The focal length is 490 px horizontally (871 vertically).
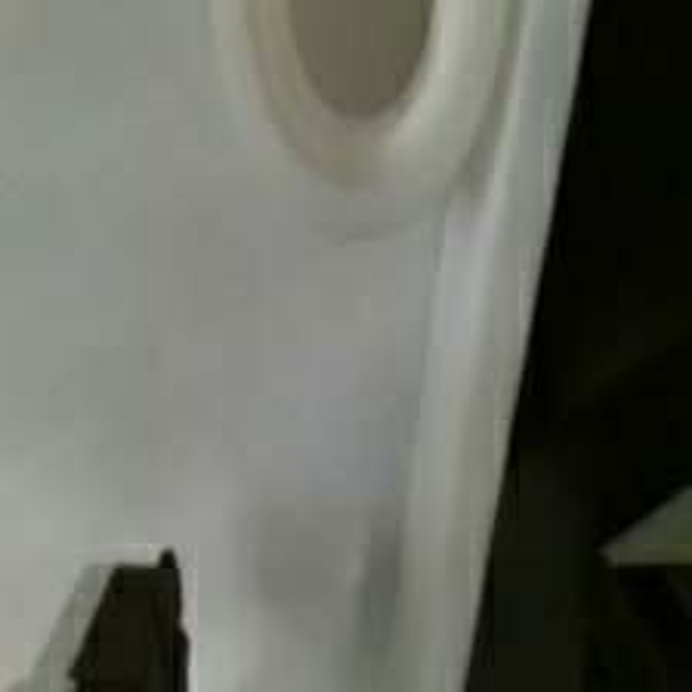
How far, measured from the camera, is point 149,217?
0.088 meters

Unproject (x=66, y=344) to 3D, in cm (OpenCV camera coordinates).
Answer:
(-5.4, 0.0, 9.3)

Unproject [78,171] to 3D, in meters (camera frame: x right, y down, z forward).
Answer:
(-0.048, -0.017, 0.086)

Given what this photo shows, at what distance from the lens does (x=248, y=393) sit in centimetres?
9.6

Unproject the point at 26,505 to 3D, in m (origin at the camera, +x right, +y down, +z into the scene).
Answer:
(-0.066, 0.019, 0.100)

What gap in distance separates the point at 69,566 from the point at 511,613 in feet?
0.310

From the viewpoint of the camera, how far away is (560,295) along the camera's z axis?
0.303 feet

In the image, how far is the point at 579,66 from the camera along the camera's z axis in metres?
0.084

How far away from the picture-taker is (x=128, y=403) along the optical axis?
0.314ft

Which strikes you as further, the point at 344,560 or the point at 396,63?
the point at 344,560

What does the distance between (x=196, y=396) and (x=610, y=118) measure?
8.1 cm

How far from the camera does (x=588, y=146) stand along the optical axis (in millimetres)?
87

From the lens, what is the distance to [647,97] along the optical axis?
8.5cm

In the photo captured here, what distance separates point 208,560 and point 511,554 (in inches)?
2.52

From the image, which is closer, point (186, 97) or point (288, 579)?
point (186, 97)

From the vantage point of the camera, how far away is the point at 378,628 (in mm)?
107

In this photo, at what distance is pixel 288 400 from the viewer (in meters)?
0.096

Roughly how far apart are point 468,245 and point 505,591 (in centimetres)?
4.8

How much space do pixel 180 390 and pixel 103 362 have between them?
15 millimetres
